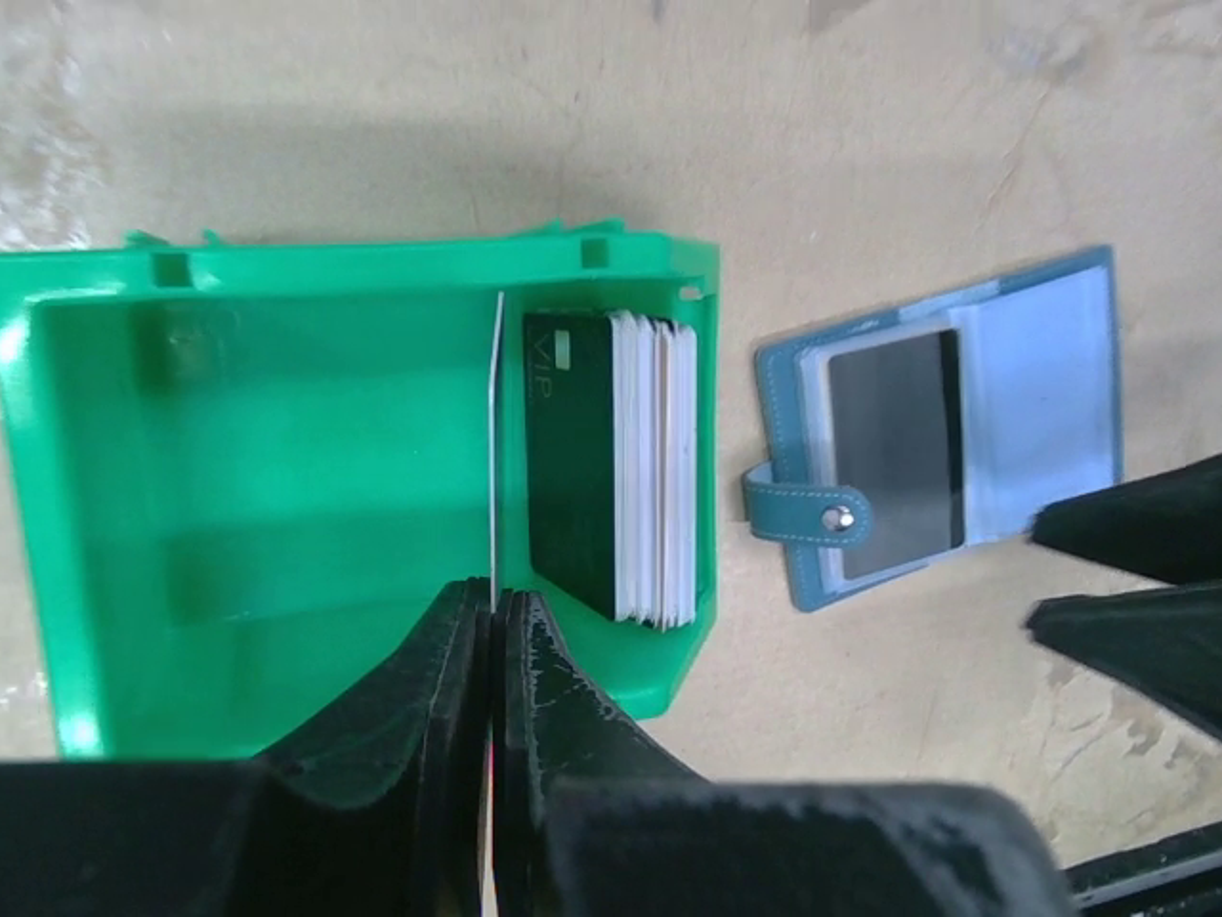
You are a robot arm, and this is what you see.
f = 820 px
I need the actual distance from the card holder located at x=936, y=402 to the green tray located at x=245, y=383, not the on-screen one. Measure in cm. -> 23.7 cm
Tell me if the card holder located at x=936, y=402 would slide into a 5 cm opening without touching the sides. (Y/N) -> N
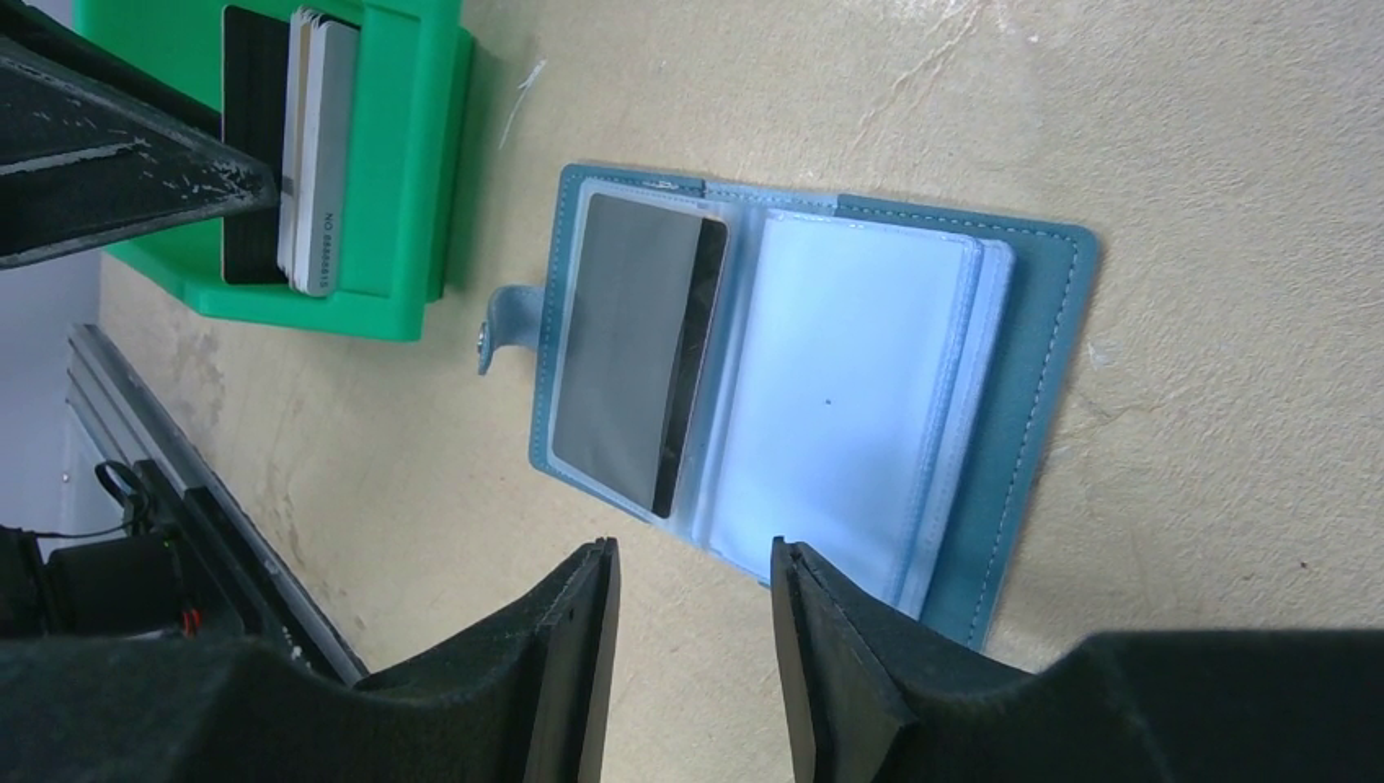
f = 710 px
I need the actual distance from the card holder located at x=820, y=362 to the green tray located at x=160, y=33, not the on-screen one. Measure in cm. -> 33.2 cm
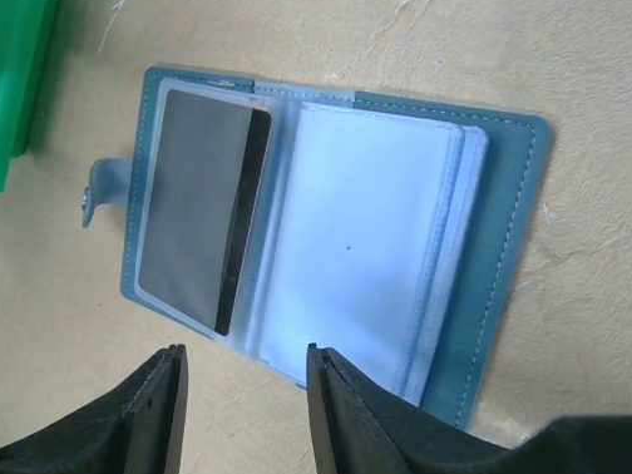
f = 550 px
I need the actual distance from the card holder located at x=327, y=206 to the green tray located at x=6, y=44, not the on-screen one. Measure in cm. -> 16.9 cm
